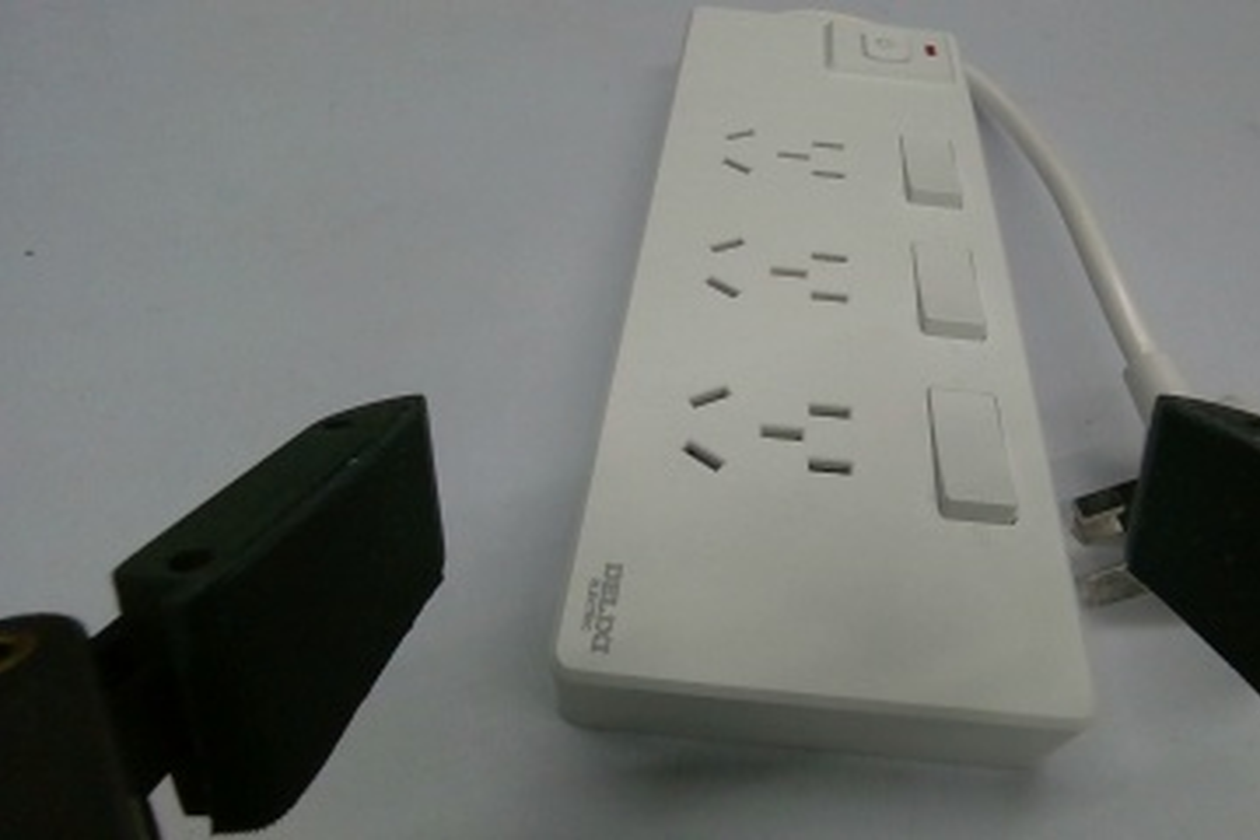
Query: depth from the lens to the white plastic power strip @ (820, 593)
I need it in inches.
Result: Roughly 5.0 in
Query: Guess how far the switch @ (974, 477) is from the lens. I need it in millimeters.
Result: Roughly 140 mm
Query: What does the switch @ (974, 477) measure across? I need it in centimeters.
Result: Roughly 1.4 cm
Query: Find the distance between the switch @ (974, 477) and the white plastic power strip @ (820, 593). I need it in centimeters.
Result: Roughly 3.8 cm
